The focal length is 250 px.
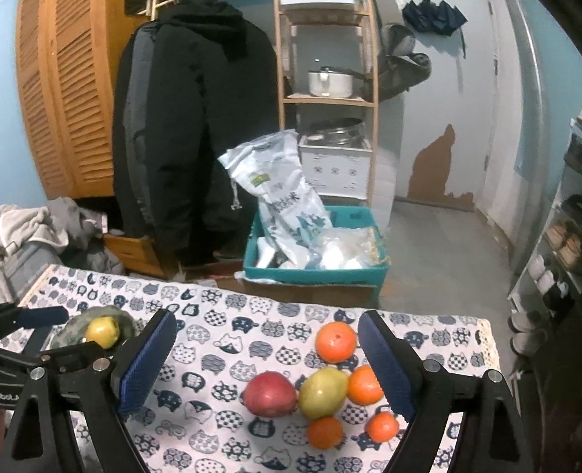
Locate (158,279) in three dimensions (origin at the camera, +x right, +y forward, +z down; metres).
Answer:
(-0.600, 1.020, 0.194)

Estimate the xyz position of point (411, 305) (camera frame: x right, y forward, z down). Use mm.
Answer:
(492, 909, 269)

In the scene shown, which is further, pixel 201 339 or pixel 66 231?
pixel 66 231

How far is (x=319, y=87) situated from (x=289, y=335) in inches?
27.80

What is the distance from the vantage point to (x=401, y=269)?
1.08 meters

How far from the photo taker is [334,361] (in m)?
0.35

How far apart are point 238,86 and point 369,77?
1.404 feet

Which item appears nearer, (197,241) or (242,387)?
(242,387)

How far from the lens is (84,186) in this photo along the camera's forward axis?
2.581 ft

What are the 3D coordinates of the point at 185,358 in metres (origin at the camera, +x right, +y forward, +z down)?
(-0.170, 0.354, 0.202)

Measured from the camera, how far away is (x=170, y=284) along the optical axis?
50.0cm

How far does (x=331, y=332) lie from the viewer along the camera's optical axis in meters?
0.36

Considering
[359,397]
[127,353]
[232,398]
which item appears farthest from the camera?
[232,398]

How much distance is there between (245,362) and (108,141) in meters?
0.82

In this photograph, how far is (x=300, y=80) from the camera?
0.89m

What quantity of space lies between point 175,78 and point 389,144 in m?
0.87

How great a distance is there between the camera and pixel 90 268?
821 millimetres

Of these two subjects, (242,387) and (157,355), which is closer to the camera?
(157,355)

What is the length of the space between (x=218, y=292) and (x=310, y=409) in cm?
28.4

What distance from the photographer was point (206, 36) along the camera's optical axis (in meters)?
0.52

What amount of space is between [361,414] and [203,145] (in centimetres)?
68.7

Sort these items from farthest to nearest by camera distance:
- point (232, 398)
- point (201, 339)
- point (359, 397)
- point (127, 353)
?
point (201, 339)
point (232, 398)
point (359, 397)
point (127, 353)

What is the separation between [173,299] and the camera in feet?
1.54
